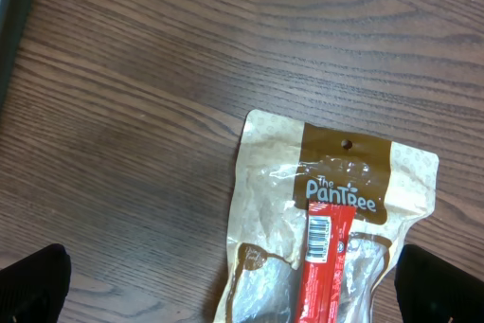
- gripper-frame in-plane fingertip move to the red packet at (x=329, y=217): right by 7.1 centimeters, down by 6.2 centimeters
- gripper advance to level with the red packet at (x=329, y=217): 10.1 centimeters
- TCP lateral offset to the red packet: right by 7.1 centimeters
